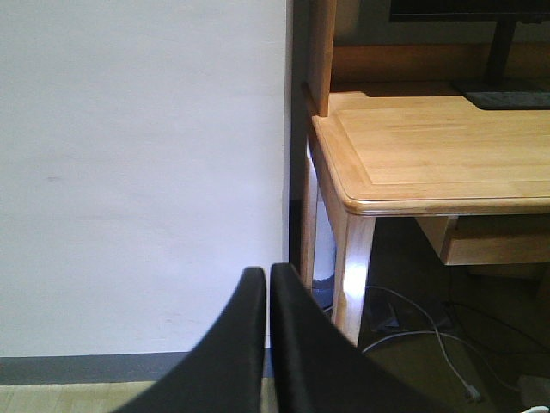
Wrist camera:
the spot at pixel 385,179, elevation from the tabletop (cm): 0.0
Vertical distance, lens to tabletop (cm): 28.9
